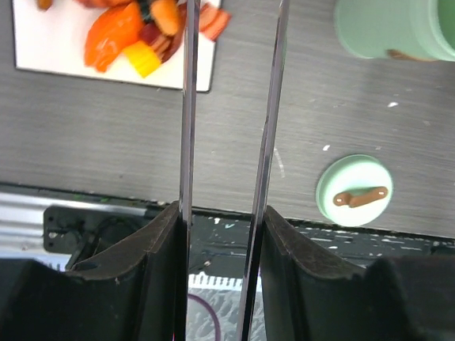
What is the longest measurement of the food seen at (115, 30) (cm)? 7.8 cm.
What's the depth of the food seen at (115, 30) in this frame (cm)? 31.5 cm.
